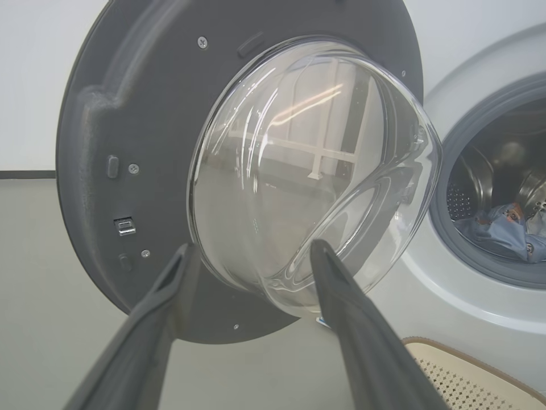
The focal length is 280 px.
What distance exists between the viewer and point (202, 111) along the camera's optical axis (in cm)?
19.6

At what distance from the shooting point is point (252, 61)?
20.5cm

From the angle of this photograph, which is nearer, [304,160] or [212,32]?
[212,32]

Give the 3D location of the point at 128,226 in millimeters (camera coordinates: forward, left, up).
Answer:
(185, 98, -15)

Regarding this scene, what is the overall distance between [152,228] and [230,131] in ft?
0.31

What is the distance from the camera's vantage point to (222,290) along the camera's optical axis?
29.1cm

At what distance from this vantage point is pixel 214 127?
207mm

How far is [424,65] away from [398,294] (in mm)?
407

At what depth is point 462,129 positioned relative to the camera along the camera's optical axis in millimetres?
419

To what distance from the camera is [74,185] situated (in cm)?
15.9

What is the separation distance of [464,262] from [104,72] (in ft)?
1.88

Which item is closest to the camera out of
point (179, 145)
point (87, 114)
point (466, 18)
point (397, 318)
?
point (87, 114)

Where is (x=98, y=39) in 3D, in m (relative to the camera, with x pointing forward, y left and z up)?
(0.143, 0.096, 0.091)

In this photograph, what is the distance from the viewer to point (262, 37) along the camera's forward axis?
0.20 m

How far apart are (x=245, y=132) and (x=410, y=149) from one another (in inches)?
7.49

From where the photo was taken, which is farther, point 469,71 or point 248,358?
point 248,358

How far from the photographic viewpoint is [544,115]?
0.57 metres

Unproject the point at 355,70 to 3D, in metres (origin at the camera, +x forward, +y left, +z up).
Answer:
(0.252, -0.075, 0.123)

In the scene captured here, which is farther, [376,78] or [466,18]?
[466,18]

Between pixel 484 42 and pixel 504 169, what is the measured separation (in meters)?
0.42

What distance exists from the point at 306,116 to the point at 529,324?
53.5 cm

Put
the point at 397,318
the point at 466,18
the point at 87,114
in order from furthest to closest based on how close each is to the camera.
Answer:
the point at 397,318 > the point at 466,18 > the point at 87,114

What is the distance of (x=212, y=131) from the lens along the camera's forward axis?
207 mm
